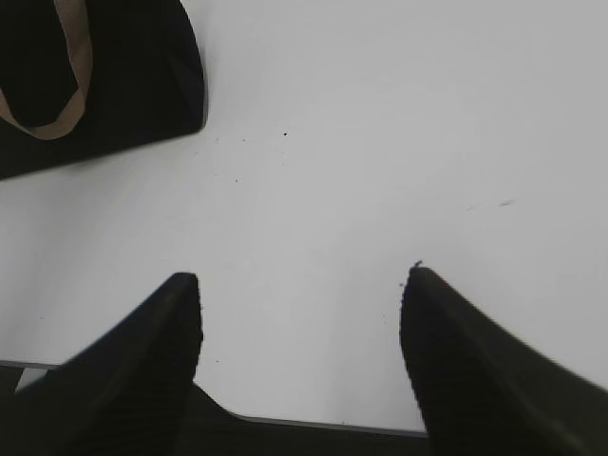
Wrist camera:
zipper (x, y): Zipper not found.
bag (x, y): 133,85
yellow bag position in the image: Not in this picture.
